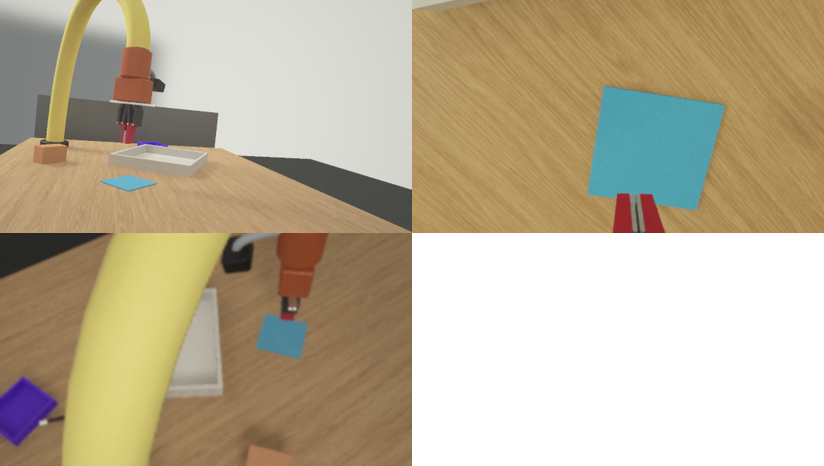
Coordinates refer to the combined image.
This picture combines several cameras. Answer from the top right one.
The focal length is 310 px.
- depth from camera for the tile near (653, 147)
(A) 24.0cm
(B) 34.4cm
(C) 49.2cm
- A
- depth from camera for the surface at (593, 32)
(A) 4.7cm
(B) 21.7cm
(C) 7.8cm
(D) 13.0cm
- B
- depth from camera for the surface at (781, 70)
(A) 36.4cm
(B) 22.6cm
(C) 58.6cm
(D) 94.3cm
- B
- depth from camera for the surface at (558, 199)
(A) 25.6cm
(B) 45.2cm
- A
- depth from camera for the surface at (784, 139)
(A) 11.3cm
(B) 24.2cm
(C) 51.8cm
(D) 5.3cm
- B
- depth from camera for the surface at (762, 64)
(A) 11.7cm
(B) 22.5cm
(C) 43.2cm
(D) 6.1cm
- B
